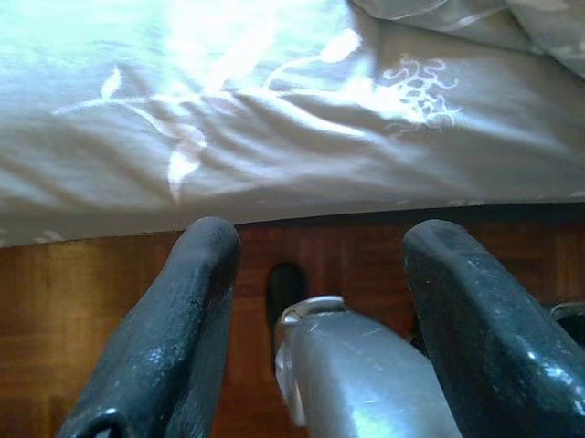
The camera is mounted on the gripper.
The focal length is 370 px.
From the look of it, pixel <367, 57> is 23.2 centimeters from the camera.
The distance from the camera to pixel <63, 94> is 21.4 centimeters.
The distance from the camera to pixel <180, 277> is 6.9 centimeters.
Along the camera's viewing axis, pixel <464, 260> is 7.5 centimeters out.
The range from the camera to pixel <262, 106> is 22.6 centimeters.
